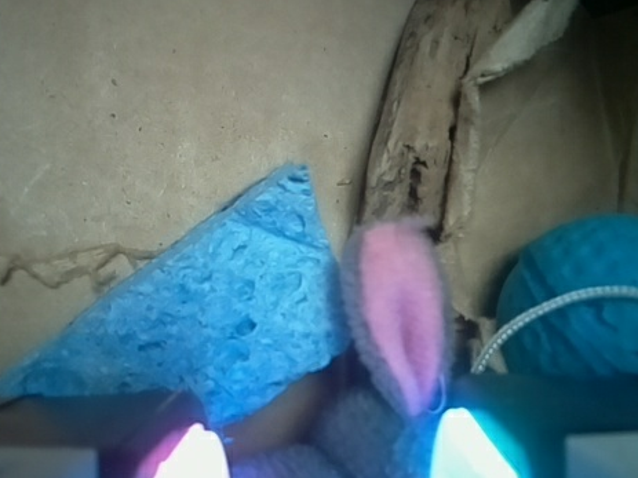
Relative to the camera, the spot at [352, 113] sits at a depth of 9 centimetres.
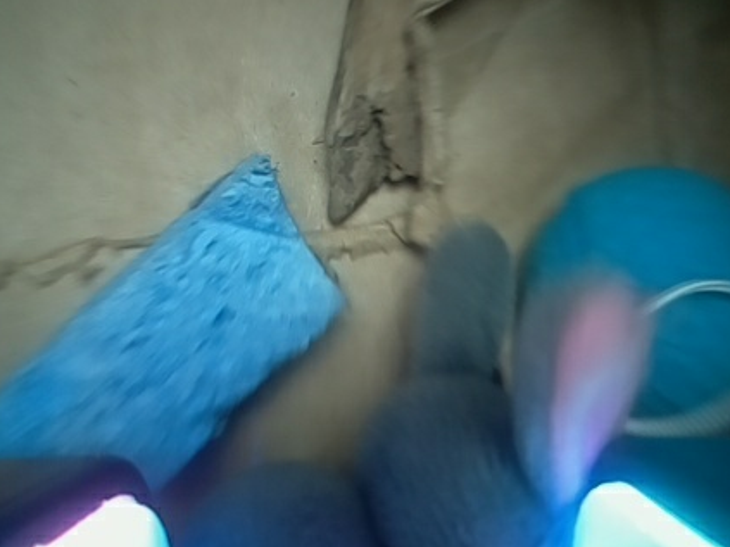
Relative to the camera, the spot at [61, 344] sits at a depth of 8 centimetres.
